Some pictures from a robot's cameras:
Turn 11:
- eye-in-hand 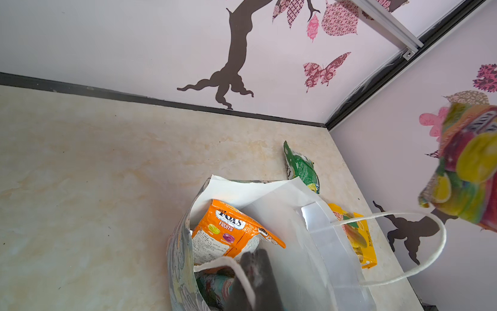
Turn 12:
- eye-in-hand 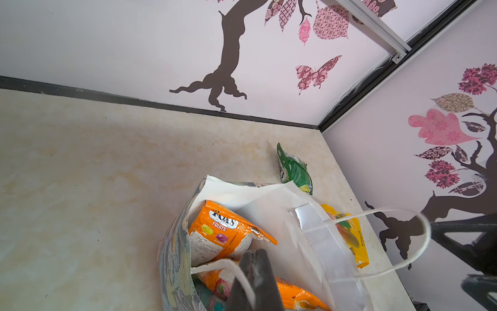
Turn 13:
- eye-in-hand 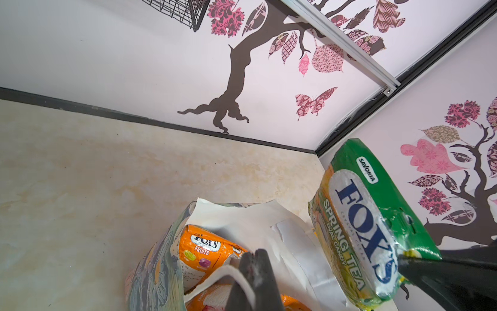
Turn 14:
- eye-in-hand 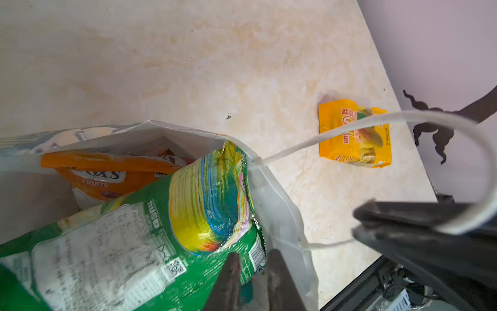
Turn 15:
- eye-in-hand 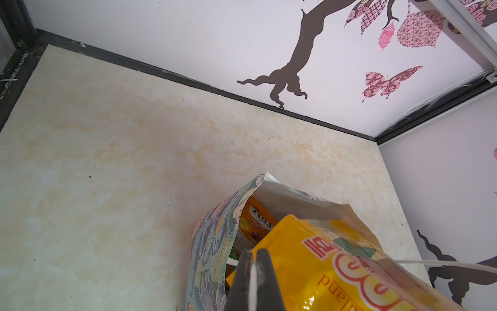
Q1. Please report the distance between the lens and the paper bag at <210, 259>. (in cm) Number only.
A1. 17.3

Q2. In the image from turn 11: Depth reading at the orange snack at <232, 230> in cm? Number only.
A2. 27.4

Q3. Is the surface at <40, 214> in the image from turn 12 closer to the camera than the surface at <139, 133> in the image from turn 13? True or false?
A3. True.

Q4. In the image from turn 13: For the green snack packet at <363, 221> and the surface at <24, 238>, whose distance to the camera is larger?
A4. surface at <24, 238>

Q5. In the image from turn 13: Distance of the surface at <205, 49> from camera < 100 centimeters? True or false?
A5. True.

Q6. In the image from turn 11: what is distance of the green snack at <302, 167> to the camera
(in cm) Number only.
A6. 63.2

